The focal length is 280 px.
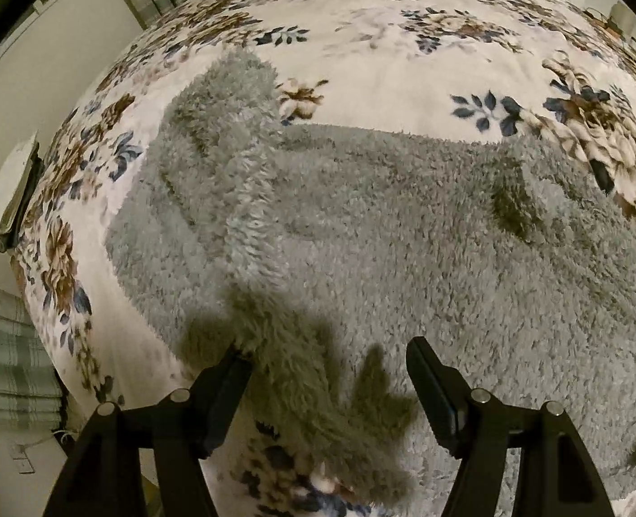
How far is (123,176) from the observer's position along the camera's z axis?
0.983 feet

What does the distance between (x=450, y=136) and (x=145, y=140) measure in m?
0.391

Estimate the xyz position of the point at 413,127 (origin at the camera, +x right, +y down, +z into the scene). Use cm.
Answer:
(8.4, -11.8, 21.4)

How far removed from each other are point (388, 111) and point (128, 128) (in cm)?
42.2

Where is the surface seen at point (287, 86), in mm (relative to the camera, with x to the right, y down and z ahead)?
(-38, -202, 272)

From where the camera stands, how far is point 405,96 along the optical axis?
0.751ft

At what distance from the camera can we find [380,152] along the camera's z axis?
0.202 meters

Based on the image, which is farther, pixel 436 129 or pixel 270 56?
pixel 270 56

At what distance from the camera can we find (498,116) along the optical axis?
20.1 cm

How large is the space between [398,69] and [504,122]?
0.132 metres

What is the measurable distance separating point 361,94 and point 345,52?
104 millimetres

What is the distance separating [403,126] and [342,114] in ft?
0.198

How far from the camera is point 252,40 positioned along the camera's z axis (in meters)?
0.346

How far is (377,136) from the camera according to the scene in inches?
8.03

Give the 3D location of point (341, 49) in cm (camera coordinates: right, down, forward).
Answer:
(2.7, -27.6, 28.2)

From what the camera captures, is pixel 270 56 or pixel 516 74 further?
pixel 270 56

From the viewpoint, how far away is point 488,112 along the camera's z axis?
20.5 cm

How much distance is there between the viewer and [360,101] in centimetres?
23.8

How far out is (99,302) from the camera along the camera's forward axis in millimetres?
254

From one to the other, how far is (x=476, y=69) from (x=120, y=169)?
49.3 cm
